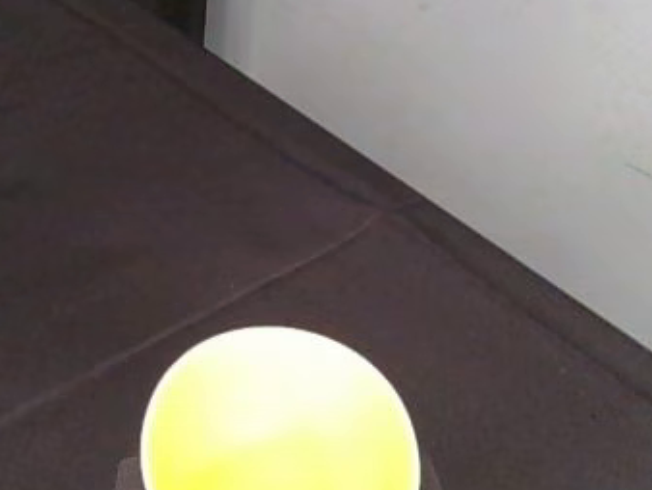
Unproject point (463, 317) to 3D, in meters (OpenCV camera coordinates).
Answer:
(0.073, 0.039, 0.421)

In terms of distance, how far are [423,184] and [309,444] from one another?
0.703 meters

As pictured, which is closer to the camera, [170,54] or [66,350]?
[66,350]

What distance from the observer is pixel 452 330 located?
16.20 inches

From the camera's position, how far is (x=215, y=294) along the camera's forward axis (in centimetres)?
39.6

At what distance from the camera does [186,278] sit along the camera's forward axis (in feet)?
1.315

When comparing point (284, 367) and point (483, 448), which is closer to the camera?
point (284, 367)

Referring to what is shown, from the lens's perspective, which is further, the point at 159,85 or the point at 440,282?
the point at 159,85

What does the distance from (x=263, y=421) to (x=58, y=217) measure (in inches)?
11.07

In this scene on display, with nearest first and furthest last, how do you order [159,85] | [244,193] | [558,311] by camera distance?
[558,311], [244,193], [159,85]

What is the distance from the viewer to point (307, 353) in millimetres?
173

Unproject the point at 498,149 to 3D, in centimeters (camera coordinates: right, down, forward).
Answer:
(16.7, -9.4, 77.8)

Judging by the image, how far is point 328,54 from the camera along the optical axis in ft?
2.968

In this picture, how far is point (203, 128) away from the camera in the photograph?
518mm

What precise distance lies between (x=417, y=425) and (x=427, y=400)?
0.055 ft

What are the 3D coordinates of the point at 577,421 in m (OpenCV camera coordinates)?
(0.119, 0.085, 0.380)

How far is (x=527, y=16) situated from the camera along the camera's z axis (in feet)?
2.324

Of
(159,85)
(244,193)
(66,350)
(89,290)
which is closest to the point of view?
(66,350)

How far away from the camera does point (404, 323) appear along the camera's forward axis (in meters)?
0.408

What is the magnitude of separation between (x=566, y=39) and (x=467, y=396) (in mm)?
423

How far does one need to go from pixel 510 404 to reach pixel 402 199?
162 mm

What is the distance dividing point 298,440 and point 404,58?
693mm

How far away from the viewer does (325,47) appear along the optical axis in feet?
2.963
